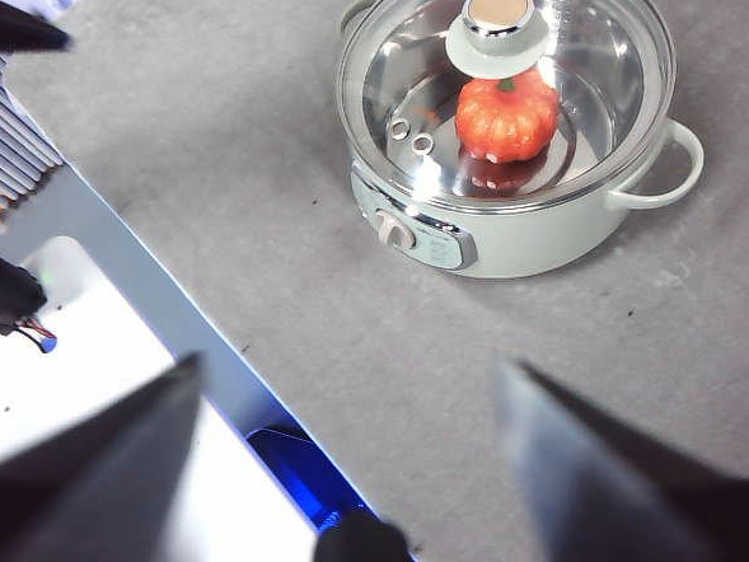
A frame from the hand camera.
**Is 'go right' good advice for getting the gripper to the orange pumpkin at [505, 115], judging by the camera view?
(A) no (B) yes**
B

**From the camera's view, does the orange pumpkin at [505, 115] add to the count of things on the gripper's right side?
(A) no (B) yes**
B

